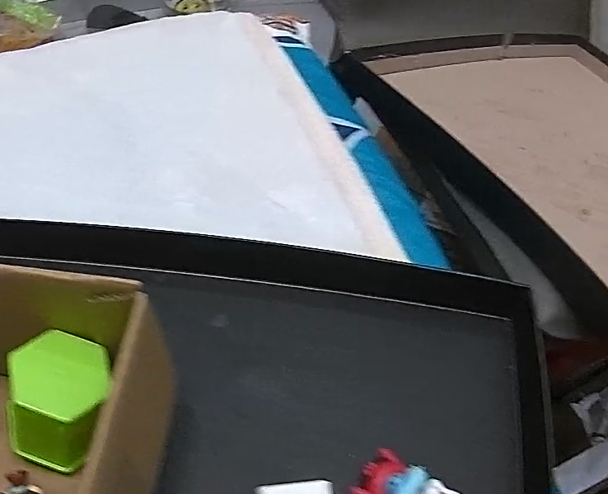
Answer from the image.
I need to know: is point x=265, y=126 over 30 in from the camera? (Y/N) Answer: N
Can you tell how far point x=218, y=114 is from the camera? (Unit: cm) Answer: 48.9 cm
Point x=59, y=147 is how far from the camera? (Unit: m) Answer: 0.451 m
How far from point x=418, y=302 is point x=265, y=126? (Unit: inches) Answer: 7.5 in
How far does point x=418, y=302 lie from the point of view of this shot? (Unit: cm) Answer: 38.8 cm
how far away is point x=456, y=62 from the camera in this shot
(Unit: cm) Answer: 66.1 cm
